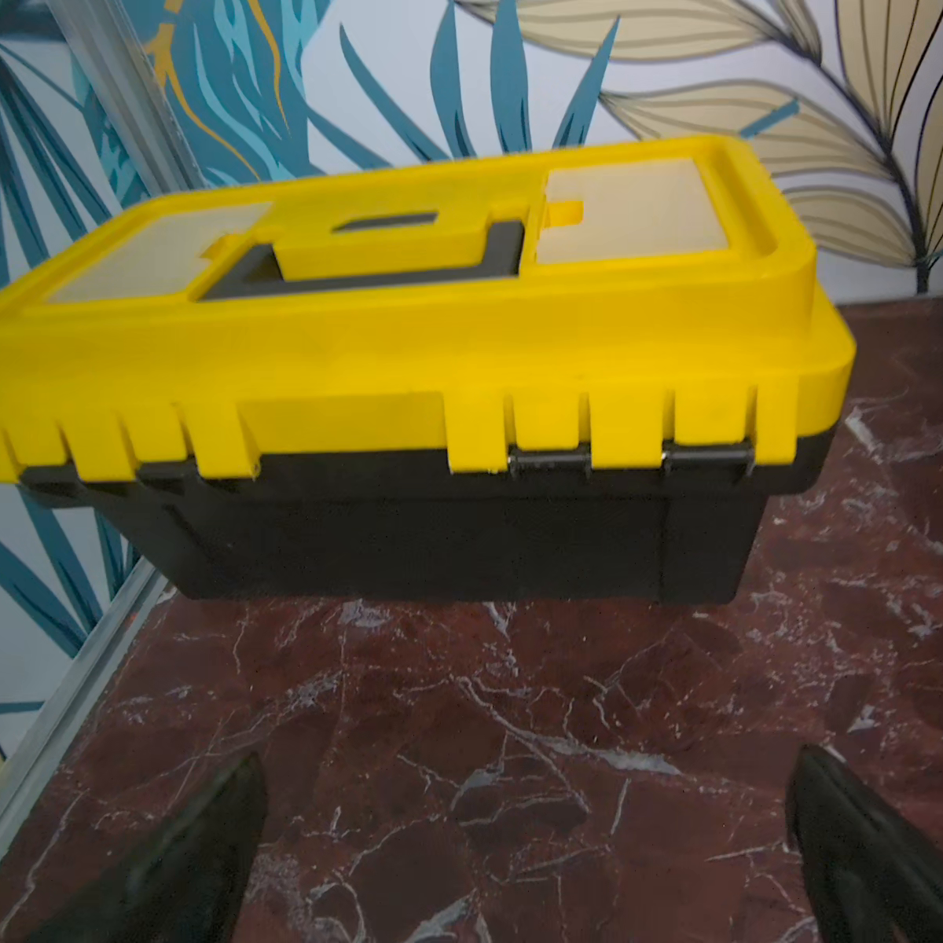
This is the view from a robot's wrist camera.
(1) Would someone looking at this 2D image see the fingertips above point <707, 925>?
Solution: yes
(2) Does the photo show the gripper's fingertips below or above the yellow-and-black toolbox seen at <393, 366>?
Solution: below
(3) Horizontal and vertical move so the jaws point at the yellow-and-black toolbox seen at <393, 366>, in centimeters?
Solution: left: 4.7, then up: 3.3
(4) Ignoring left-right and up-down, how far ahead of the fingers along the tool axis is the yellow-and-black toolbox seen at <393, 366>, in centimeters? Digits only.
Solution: 12.1
